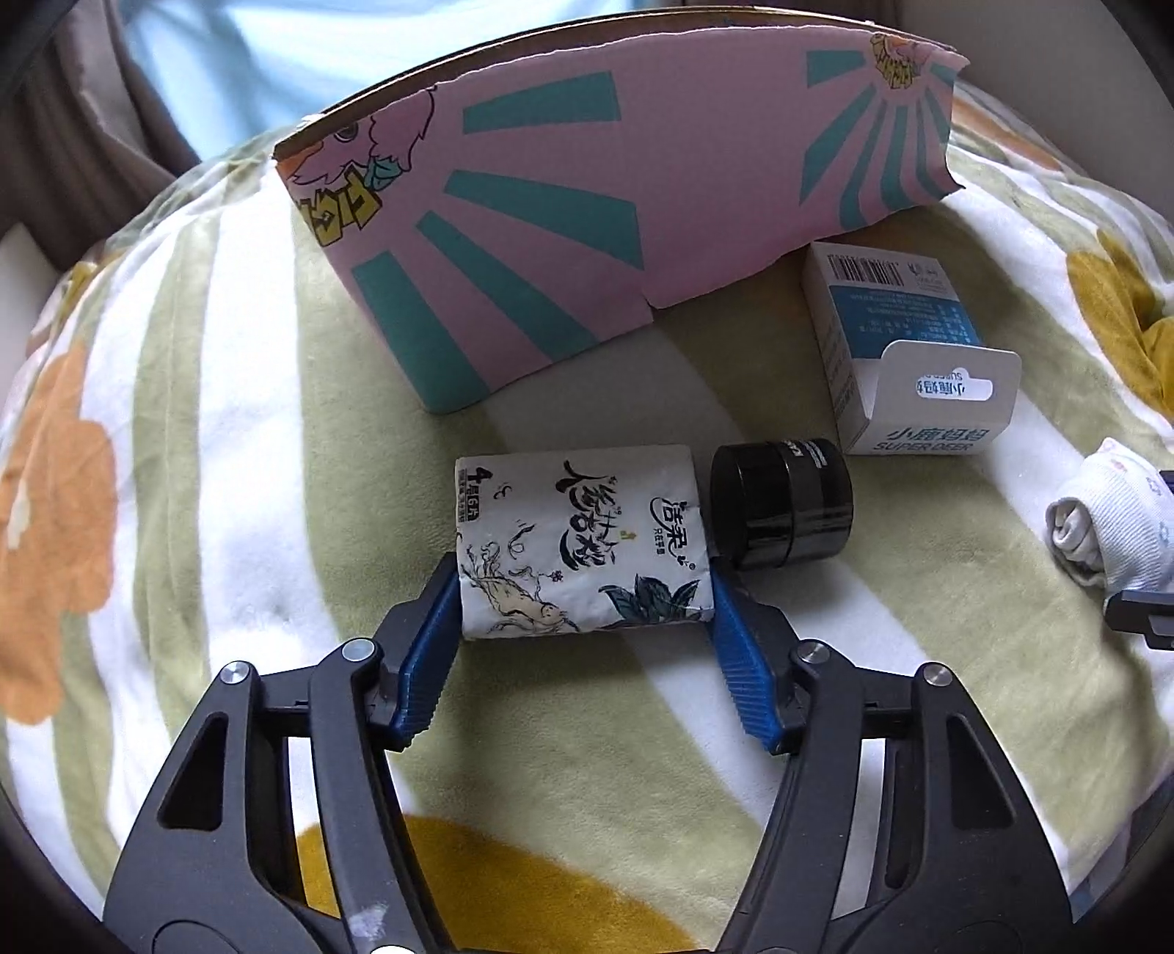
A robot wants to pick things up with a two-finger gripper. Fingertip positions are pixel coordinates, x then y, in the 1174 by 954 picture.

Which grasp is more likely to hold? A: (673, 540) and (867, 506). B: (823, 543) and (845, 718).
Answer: A

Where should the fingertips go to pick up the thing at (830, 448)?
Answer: [[674, 521], [861, 502]]

